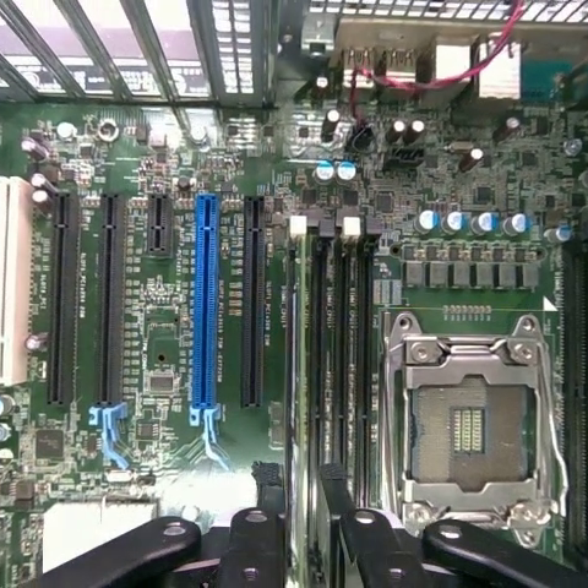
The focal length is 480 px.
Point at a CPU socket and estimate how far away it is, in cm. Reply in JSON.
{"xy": [467, 415], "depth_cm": 21.1}
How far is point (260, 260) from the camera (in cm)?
21.1
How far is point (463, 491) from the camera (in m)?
0.209
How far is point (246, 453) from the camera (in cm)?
21.0
